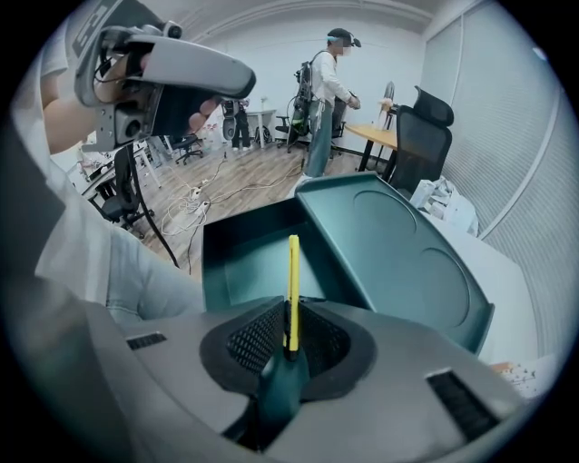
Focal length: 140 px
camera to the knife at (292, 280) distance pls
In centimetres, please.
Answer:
11.5 centimetres.
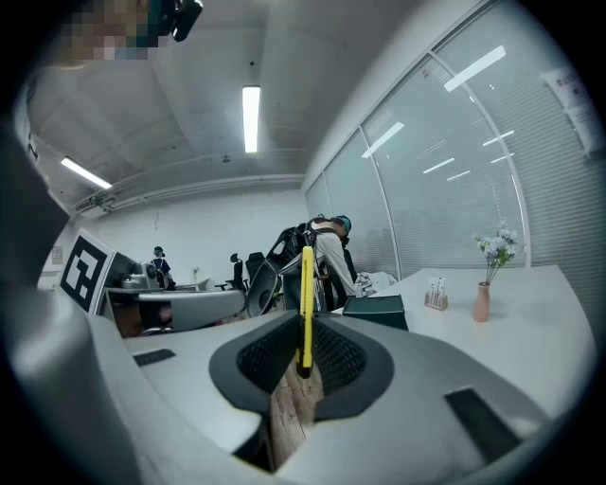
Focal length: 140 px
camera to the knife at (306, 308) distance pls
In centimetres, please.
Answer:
10.6 centimetres.
